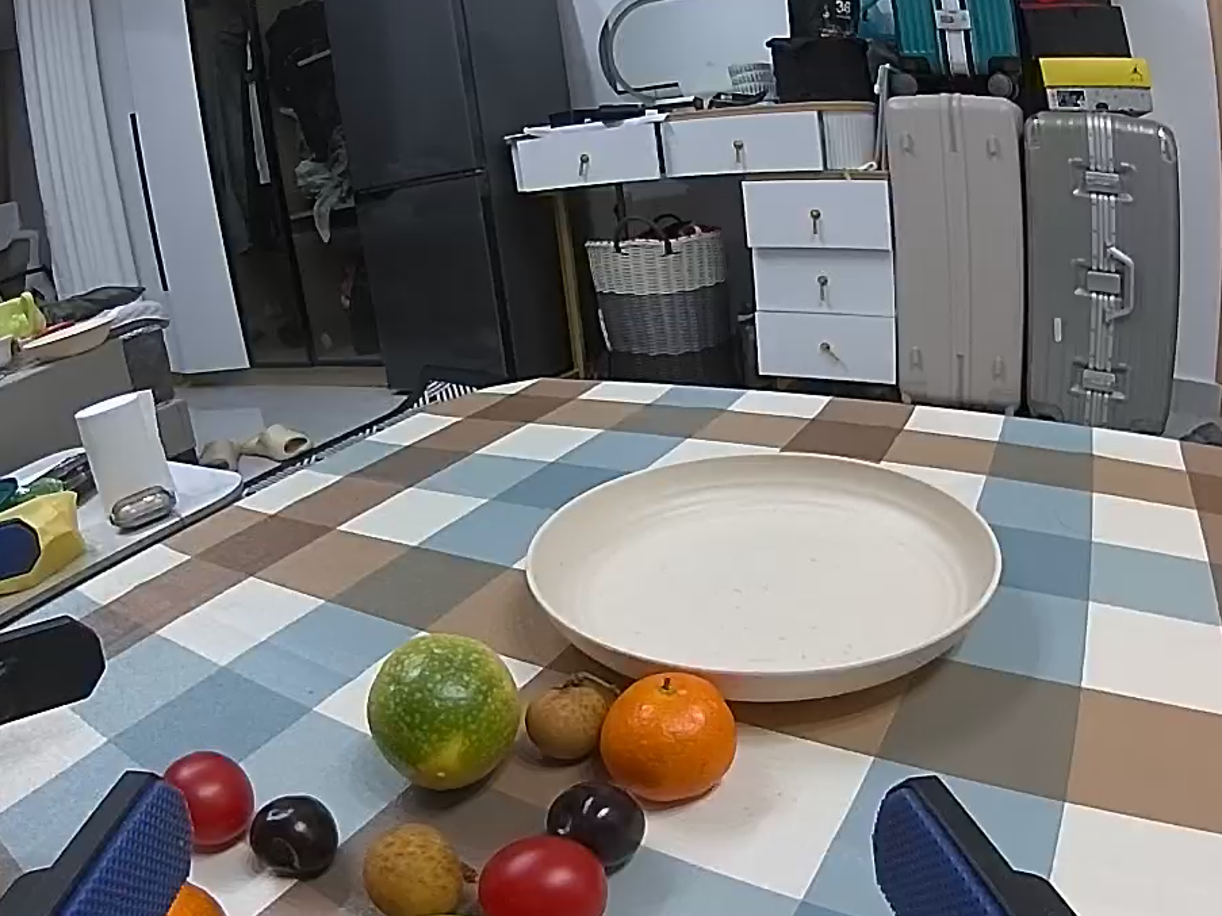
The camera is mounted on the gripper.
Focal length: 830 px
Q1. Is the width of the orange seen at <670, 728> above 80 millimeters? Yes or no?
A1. no

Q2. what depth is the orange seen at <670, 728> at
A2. 23.2 centimeters

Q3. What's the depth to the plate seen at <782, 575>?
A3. 35.0 centimeters

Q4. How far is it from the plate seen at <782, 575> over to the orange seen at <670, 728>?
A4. 14.3 centimeters

